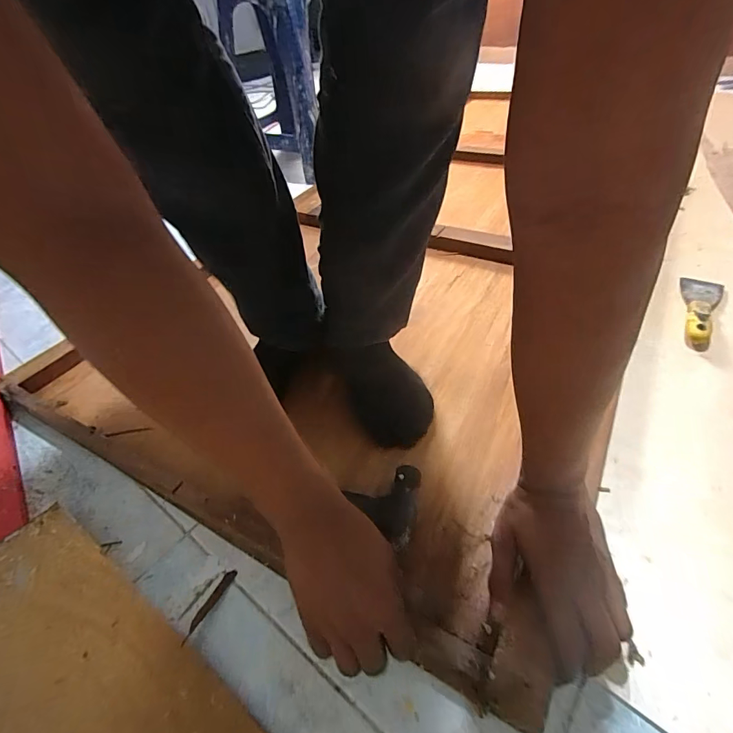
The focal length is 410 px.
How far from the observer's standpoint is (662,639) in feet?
1.205

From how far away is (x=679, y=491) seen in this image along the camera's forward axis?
461 millimetres

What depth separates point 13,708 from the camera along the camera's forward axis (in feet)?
1.138

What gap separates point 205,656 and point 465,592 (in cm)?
25.1

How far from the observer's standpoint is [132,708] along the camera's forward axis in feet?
1.149

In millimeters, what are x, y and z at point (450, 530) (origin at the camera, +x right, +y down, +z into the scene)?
(92, 178, 449)

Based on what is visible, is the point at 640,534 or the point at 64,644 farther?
the point at 640,534

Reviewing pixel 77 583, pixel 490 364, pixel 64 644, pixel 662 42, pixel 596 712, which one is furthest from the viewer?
pixel 490 364

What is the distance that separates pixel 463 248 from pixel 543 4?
2.268ft

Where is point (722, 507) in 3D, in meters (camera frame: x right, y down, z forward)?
(0.384, 0.152, 0.447)

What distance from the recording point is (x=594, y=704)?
0.341m

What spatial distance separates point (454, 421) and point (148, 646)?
1.337 feet

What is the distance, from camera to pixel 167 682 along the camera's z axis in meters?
0.364

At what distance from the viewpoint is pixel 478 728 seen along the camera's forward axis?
336mm

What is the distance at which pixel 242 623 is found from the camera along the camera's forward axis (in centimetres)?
40.3

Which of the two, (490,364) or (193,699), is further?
(490,364)

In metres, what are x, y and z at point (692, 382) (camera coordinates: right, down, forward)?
(0.449, 0.022, 0.570)

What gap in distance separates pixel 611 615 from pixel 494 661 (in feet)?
0.334

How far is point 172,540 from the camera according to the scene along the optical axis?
1.541 feet

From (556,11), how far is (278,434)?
290 millimetres

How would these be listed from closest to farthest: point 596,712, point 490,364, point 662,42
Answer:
point 662,42 < point 596,712 < point 490,364

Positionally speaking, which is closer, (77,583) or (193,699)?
(193,699)

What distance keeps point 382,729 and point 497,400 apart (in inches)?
14.96
